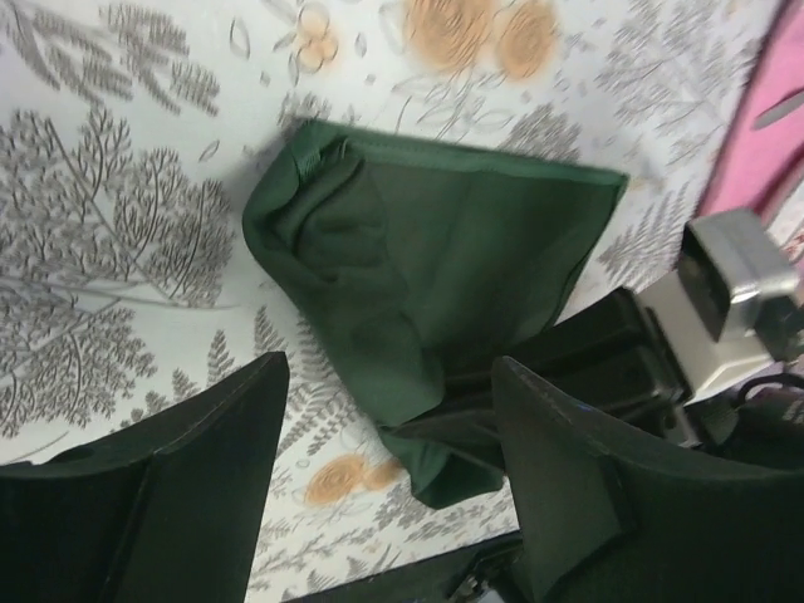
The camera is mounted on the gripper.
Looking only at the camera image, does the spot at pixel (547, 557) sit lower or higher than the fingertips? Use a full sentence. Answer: In the camera image, the spot at pixel (547, 557) appears lower than the fingertips.
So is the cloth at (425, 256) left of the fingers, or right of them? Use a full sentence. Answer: To line up with the cloth at (425, 256), the gripper must shift right.
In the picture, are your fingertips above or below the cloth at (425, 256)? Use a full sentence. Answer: The fingertips appear below the cloth at (425, 256) in the picture.
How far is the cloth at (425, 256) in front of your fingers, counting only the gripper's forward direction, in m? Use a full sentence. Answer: The axial distance from the jaws to the cloth at (425, 256) is 0.077 meters.
